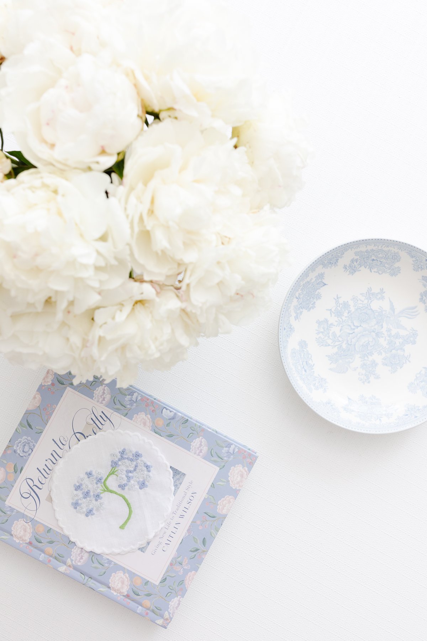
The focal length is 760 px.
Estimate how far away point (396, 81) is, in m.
0.919
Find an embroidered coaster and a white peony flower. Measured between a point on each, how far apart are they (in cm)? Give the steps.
Embroidered coaster: at (112, 492), depth ≈ 90.2 cm
White peony flower: at (181, 195), depth ≈ 55.5 cm
Offset across the image ≈ 31.0 cm
Depth offset = 90.2 - 55.5 = 34.7 cm
Total distance = √(offset across the image² + depth offset²) = √(31.0² + 34.7²) = 46.5 cm
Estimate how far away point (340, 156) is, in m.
0.923
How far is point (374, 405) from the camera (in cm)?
94.1
